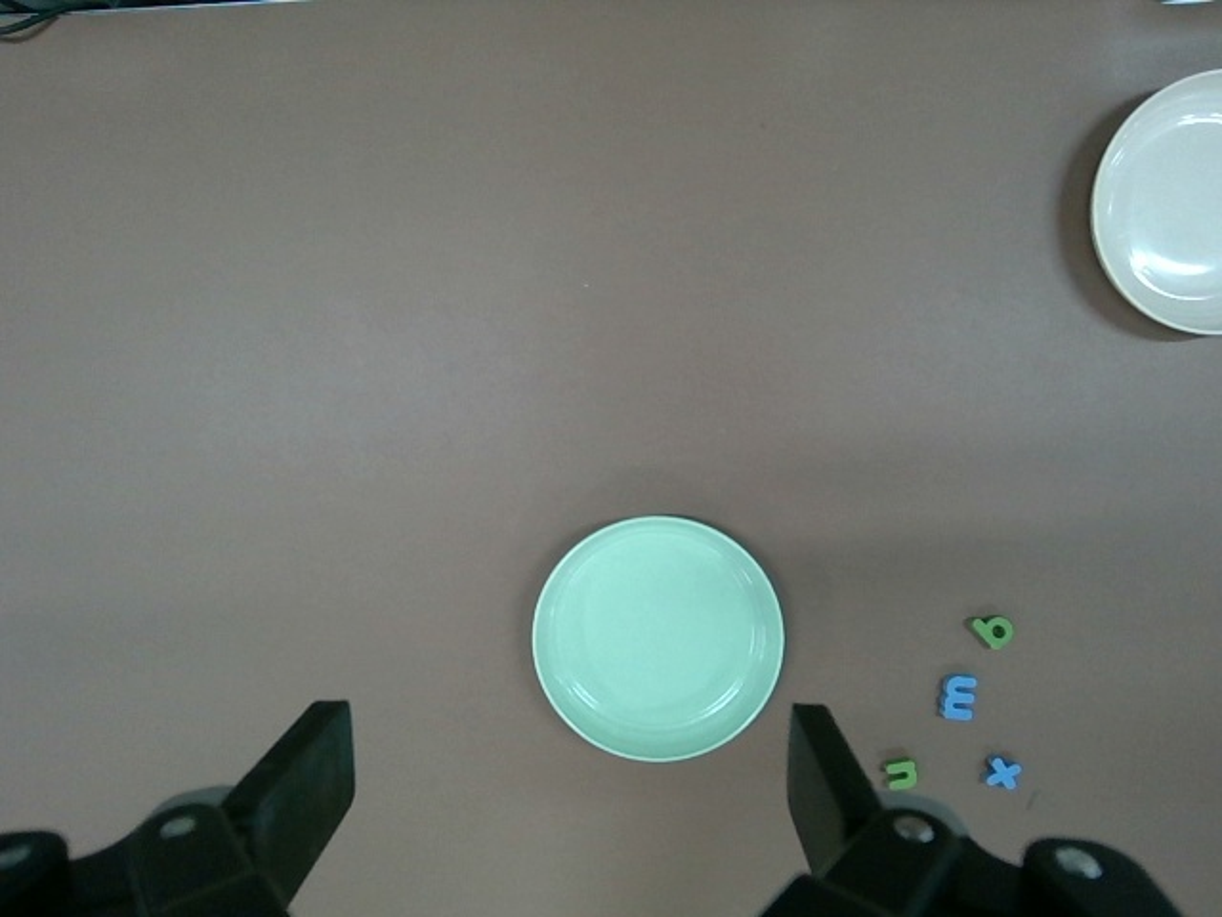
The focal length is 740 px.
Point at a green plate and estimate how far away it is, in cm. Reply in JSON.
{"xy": [659, 631], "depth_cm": 60.9}
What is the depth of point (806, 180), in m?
0.591
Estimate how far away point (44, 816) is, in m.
0.632
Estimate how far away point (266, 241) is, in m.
0.598
